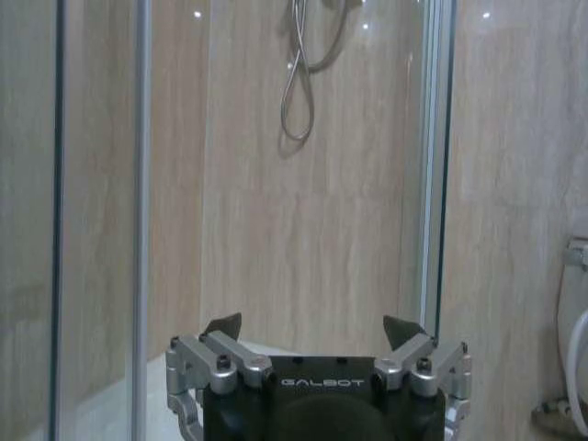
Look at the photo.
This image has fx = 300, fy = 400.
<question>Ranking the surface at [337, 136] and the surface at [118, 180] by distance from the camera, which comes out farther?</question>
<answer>I'd go with the surface at [337, 136].</answer>
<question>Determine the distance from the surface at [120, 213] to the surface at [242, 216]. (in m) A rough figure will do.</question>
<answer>The distance is about 0.44 m.</answer>
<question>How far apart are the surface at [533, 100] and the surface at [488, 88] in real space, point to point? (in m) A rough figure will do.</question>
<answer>About 0.13 m.</answer>
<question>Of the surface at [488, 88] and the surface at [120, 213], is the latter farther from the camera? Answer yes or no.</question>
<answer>No</answer>
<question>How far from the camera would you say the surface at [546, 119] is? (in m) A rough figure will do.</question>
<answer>I'd estimate 0.90 m.</answer>
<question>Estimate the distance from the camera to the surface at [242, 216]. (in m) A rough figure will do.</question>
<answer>1.15 m.</answer>
